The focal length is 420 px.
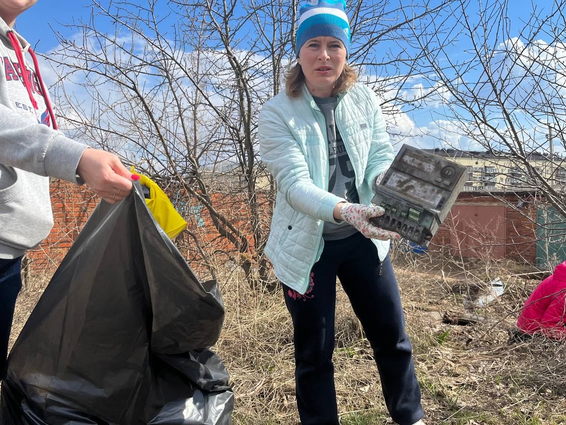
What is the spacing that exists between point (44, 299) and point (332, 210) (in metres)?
1.07

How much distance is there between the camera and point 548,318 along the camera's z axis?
330cm

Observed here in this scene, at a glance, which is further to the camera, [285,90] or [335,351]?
[335,351]

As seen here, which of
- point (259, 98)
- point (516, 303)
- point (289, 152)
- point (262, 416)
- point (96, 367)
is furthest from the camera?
point (259, 98)

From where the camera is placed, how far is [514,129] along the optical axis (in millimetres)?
3568

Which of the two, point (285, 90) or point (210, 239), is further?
point (210, 239)

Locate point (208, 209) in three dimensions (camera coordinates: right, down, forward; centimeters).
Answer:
(-82, -3, 468)

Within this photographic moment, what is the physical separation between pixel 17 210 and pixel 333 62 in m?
1.33

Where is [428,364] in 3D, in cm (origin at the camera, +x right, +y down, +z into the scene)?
(110, 114, 318)

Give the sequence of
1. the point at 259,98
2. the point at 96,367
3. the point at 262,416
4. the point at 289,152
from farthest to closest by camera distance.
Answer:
the point at 259,98 > the point at 262,416 > the point at 289,152 > the point at 96,367

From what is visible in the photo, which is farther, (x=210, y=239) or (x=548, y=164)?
(x=210, y=239)

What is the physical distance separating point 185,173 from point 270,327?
2.02m

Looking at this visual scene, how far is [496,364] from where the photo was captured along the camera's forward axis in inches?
122

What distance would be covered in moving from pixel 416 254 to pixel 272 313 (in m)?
1.90

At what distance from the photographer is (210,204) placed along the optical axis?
4.64 meters

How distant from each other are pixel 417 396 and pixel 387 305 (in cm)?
48

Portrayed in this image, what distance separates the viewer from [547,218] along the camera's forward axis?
4.35m

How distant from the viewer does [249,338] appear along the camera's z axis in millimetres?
3332

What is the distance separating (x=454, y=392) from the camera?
2760 mm

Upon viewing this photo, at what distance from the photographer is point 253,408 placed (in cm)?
259

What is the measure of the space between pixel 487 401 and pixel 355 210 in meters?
1.88

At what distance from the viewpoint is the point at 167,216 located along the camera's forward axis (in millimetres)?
1588

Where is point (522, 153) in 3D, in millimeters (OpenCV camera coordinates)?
(2057, -507, 3627)
